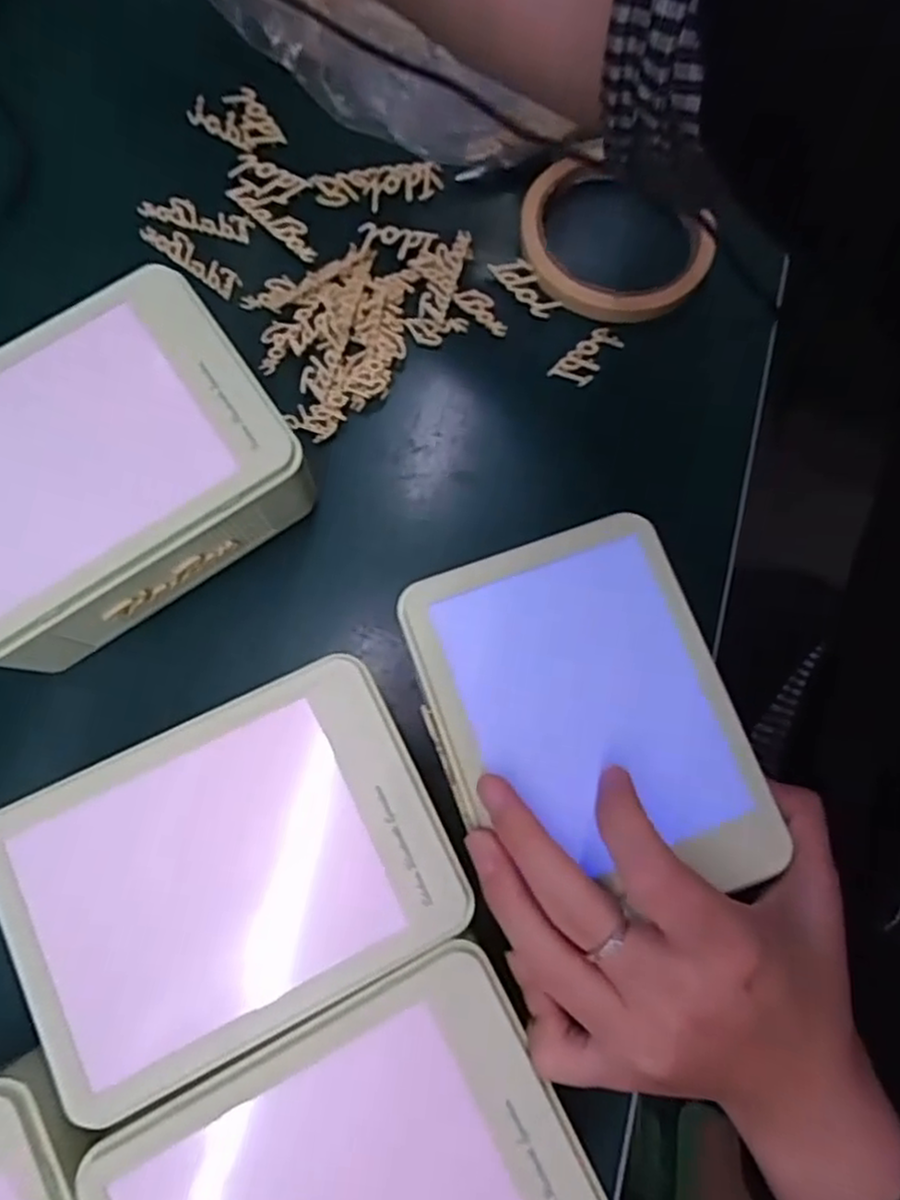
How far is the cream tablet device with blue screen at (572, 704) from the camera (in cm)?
25.4
